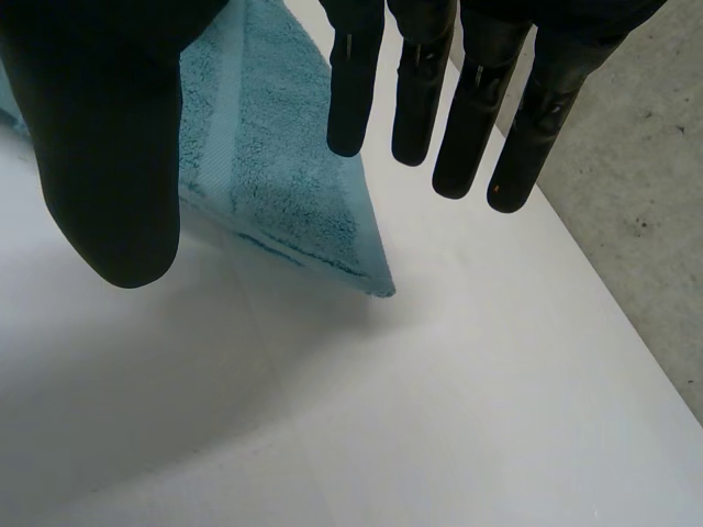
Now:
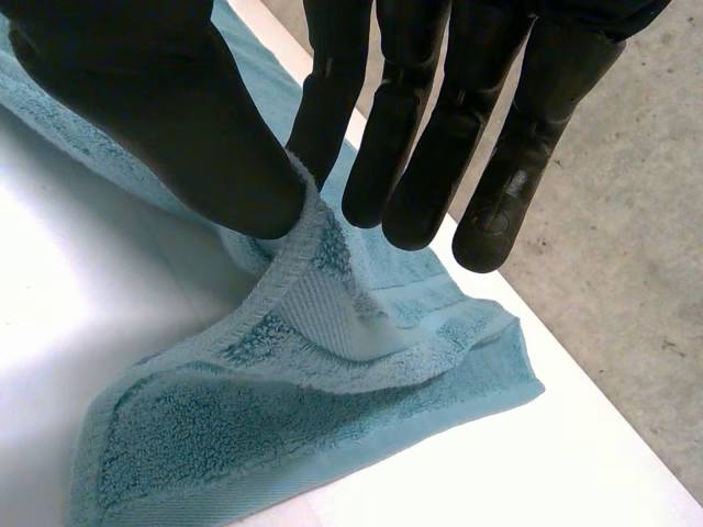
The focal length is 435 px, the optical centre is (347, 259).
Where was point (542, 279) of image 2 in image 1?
[634, 266]
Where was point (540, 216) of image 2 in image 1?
[646, 192]
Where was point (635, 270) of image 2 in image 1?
out of view
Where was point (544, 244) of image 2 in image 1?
[644, 225]
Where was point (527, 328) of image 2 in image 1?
[607, 318]
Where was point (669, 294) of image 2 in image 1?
out of view
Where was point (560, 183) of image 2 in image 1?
[679, 157]
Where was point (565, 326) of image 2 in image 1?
[653, 323]
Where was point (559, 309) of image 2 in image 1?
[650, 302]
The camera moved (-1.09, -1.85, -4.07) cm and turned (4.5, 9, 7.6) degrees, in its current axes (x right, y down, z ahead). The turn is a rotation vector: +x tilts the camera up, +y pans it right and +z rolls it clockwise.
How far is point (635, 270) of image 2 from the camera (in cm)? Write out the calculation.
Same point in image 1: out of view, so can't triangulate
Depth by eye ≈ 57.2 cm
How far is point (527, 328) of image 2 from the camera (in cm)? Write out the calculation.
Same point in image 1: (607, 318)
Lens distortion: small
Without the rotation = (607, 318) rotated by (-4.5, -9, -7.6) degrees = (531, 319)
Shift in y = 319 − 328 = -9 px, too small to triangulate
Depth by eye ≈ 55.8 cm
